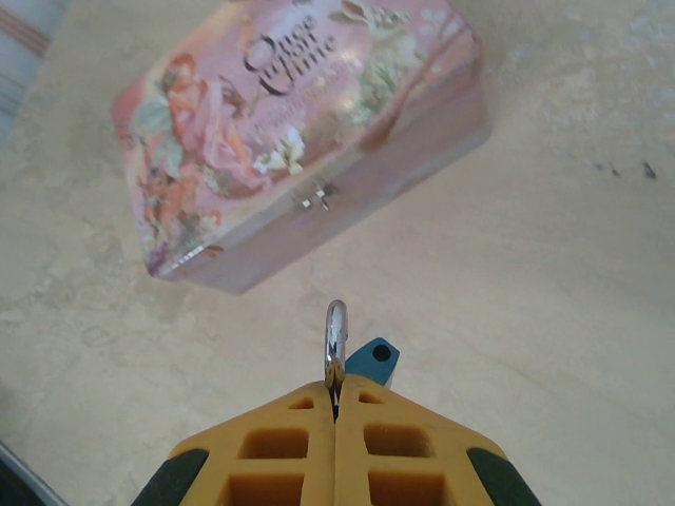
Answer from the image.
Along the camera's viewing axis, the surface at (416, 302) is 28.0 centimeters out.
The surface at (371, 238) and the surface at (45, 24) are 68.3 centimeters apart.
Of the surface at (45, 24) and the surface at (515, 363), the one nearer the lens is the surface at (515, 363).
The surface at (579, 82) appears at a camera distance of 27.2 centimeters.
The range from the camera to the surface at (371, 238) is 30.6 centimeters.
